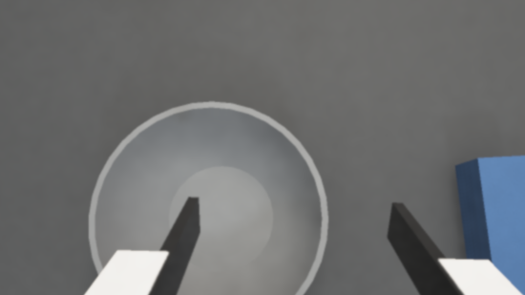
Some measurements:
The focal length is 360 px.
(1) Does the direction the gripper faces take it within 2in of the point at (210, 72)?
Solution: No
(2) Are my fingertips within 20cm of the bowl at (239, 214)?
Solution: Yes
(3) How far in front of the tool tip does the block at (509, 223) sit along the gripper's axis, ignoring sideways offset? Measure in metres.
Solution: 0.041m ahead.
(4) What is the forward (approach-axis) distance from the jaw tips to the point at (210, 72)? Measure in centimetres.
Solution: 11.2cm.
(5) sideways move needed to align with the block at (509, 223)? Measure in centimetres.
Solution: 11.3cm to the right or so.
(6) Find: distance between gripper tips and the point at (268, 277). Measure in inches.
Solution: Around 2.8in, I'd say.
